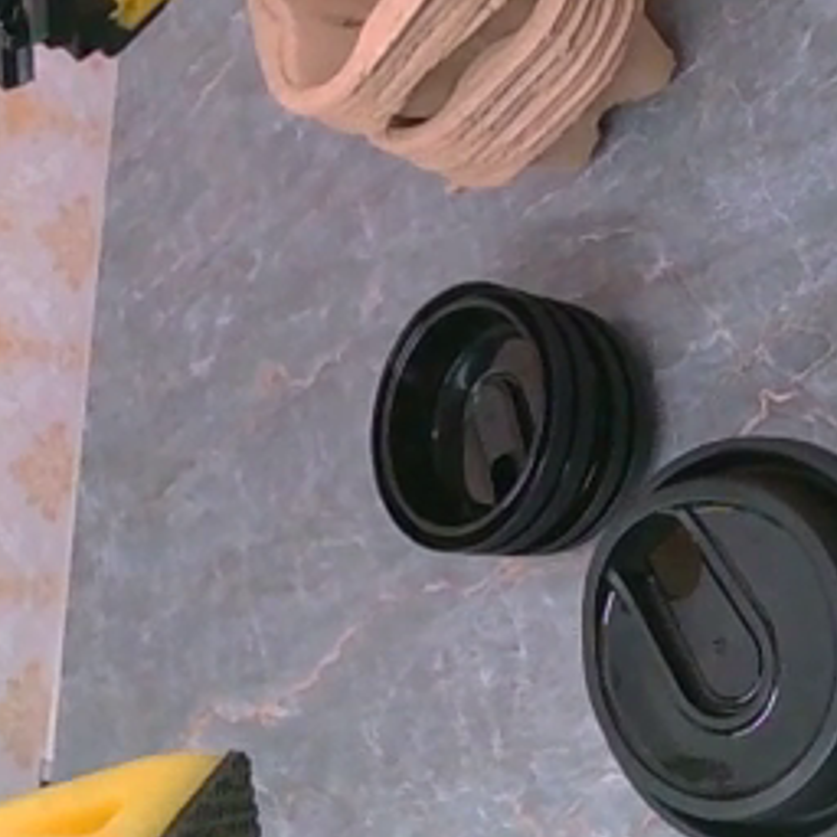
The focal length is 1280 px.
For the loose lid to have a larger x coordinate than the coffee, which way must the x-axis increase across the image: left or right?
left

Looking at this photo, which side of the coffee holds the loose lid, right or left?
left

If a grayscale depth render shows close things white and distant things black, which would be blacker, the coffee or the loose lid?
the loose lid

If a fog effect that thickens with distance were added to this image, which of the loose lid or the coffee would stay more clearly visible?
the coffee

